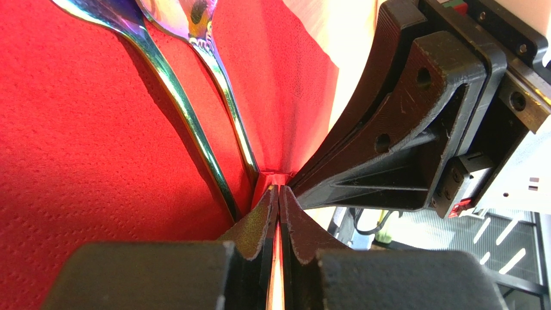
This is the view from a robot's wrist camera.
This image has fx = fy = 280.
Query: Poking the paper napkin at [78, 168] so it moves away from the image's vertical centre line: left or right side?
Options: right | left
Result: right
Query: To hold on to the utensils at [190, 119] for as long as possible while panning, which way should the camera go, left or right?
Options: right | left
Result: left
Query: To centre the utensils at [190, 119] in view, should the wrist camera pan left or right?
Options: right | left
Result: left
